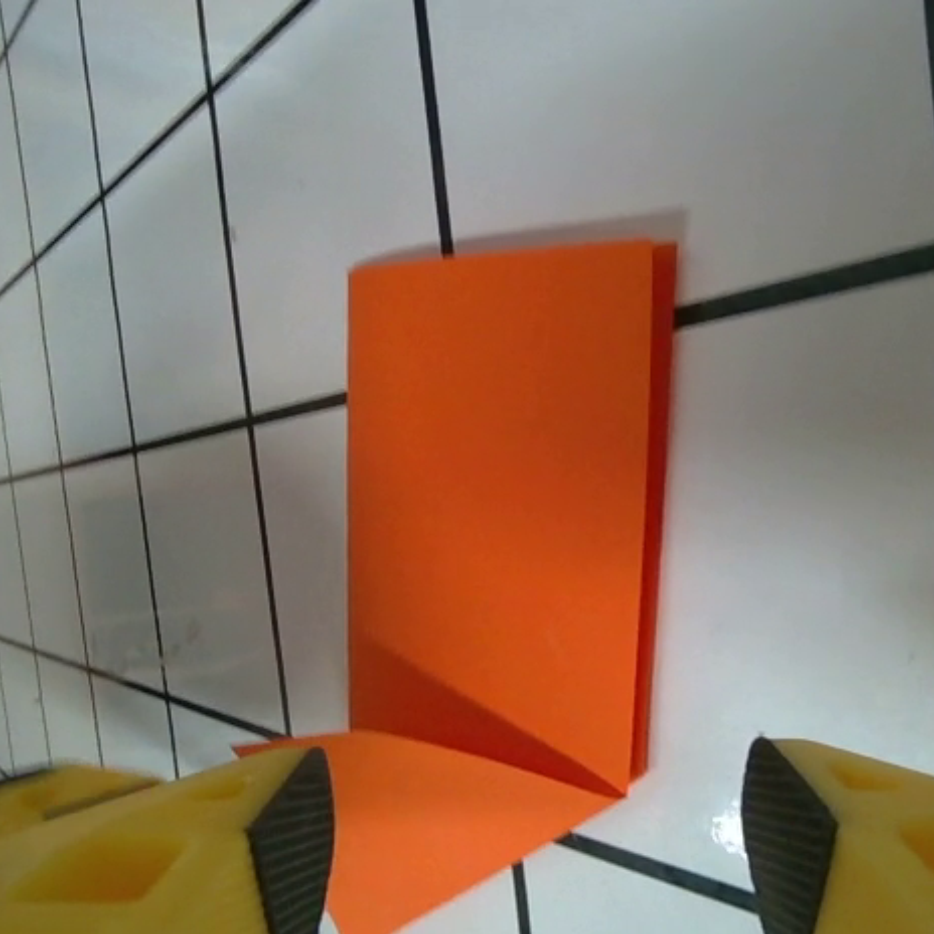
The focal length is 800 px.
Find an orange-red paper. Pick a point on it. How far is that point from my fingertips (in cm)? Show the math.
Where the fingertips would meet: at (538, 785), depth ≈ 9.3 cm
Orange-red paper: at (510, 373), depth ≈ 16.0 cm
Forward = object depth - fingertip depth = 16.0 - 9.3 = 6.7 cm
Right of the fingertips ≈ -0.4 cm
Down from the fingertips ≈ -5.8 cm
Distance = √(forward² + right² + down²) = √(6.7² + (-0.4)² + (-5.8)²) = 8.9 cm
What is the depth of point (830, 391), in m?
0.116
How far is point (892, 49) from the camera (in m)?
0.105
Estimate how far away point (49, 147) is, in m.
0.347
